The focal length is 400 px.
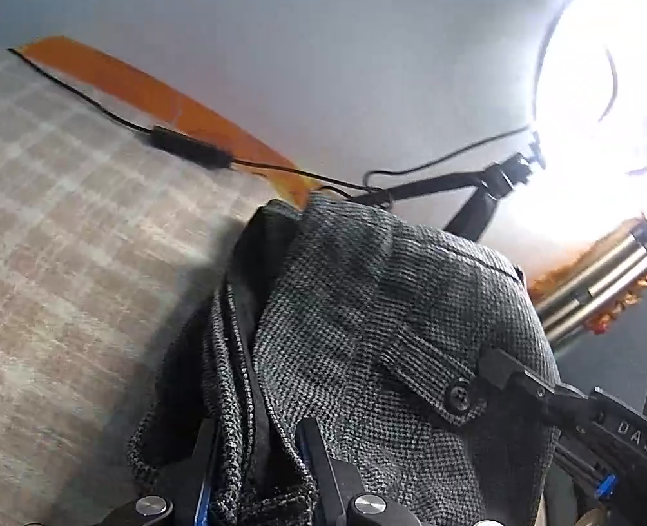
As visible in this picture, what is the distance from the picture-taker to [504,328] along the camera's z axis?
0.565ft

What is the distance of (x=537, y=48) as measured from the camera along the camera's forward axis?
1.024 ft

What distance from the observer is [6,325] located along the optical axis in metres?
0.133

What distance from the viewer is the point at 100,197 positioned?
0.704ft

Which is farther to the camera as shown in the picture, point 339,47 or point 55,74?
point 339,47

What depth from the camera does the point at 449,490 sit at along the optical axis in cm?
13.2

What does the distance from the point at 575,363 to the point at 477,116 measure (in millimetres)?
461

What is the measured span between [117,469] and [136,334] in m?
0.069

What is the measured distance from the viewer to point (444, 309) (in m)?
0.177

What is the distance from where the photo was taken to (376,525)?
2.58 inches

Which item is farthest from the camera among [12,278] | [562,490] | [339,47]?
[562,490]

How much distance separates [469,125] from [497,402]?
305 mm

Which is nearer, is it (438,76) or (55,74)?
(55,74)

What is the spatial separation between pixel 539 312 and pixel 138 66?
55.4cm

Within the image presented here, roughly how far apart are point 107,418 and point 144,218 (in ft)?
0.425

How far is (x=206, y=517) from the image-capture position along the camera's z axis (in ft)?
0.230

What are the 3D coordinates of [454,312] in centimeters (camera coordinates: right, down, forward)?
(6.1, 2.1, 17.7)

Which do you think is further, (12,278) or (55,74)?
(55,74)

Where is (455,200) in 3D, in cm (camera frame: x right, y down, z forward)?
(14.9, -7.3, 42.7)

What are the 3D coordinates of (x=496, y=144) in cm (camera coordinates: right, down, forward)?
(18.7, -13.1, 38.5)

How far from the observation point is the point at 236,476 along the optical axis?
0.308 ft

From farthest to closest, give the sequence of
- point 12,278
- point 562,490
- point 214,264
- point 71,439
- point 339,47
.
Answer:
point 562,490 → point 339,47 → point 214,264 → point 12,278 → point 71,439

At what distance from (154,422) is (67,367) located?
0.183 ft
